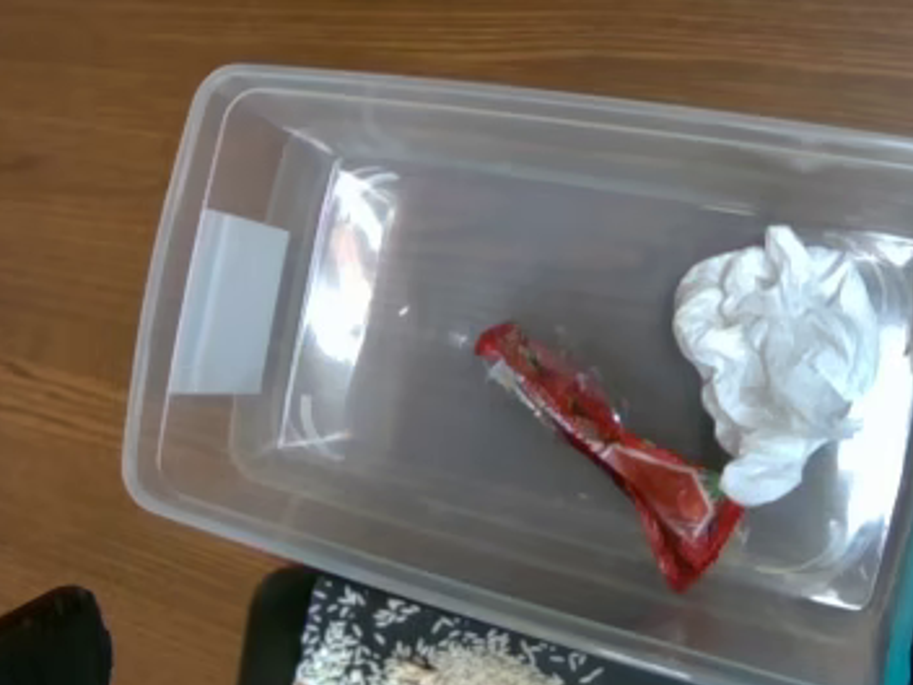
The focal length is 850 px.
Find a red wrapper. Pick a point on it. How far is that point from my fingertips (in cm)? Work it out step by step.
Where the fingertips would meet: at (505, 635), depth ~ 9.5 cm
Red wrapper: at (686, 515), depth ~ 35.2 cm
Ahead = object depth - fingertip depth = 35.2 - 9.5 = 25.7 cm
Right of the fingertips ~ 7.3 cm
Down from the fingertips ~ 4.0 cm
Total distance = sqrt(ahead**2 + right**2 + down**2) = sqrt(25.7**2 + 7.3**2 + 4.0**2) = 27.0 cm
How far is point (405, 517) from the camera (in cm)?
41.4
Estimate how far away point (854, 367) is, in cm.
32.1
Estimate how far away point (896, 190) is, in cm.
29.2
